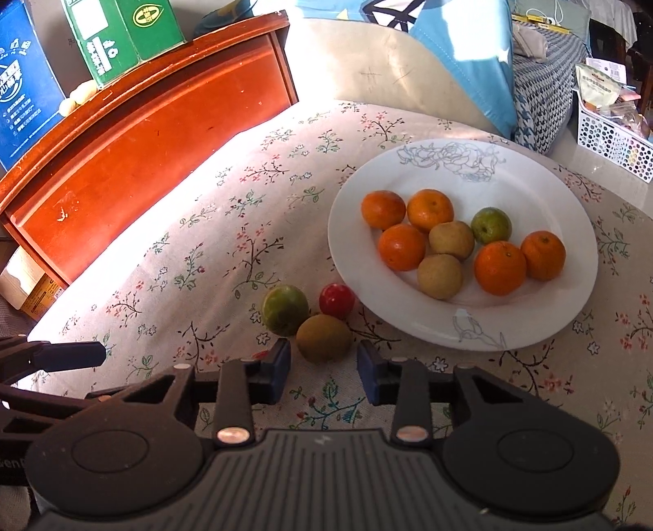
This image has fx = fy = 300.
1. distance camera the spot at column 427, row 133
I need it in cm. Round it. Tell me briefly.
28 cm or so.
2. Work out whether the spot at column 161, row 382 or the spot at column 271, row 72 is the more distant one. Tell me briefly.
Farther: the spot at column 271, row 72
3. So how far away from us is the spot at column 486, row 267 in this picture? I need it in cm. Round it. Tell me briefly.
Its depth is about 15 cm.
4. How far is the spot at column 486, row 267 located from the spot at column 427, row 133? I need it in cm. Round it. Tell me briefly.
The distance is about 19 cm.
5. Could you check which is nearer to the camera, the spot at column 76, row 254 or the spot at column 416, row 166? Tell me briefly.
The spot at column 416, row 166.
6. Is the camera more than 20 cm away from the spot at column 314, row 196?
Yes.
